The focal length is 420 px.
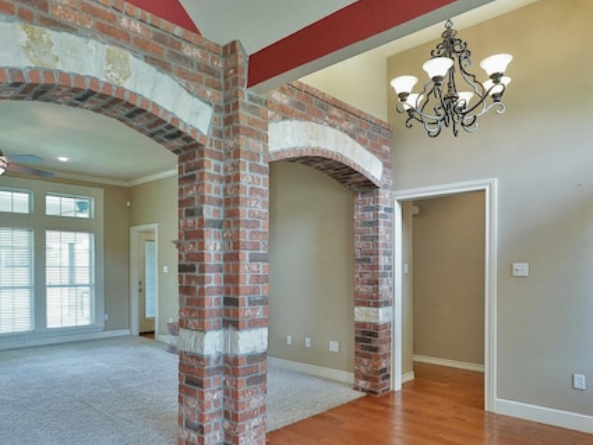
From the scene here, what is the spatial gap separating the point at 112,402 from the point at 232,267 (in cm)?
216

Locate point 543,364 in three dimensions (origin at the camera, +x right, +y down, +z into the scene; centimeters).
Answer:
(208, 123, 381)

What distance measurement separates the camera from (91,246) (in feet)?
23.2

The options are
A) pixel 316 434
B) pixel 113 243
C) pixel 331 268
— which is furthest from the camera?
pixel 113 243

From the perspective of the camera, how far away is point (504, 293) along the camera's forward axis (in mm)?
4031

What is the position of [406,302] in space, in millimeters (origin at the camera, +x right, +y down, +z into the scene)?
(1245, 936, 4990)

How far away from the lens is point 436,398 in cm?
435

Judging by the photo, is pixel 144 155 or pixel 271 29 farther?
pixel 144 155

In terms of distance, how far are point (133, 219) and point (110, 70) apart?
5830 mm

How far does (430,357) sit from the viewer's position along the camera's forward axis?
5978mm

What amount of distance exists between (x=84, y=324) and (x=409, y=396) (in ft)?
18.0

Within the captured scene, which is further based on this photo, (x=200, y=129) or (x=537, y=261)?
(x=537, y=261)

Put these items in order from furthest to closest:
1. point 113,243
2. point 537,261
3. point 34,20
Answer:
point 113,243
point 537,261
point 34,20

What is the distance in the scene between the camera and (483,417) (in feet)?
12.6

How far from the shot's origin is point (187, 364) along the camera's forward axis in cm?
272

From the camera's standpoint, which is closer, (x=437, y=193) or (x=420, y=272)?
(x=437, y=193)

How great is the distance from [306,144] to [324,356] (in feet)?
8.83

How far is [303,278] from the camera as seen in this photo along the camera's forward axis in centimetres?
520

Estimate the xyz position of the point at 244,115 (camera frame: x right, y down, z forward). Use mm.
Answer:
(-362, -717, 2832)

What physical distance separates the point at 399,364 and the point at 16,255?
5866mm

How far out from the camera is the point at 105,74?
2163mm

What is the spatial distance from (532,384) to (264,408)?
2469 millimetres

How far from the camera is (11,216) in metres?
6.03
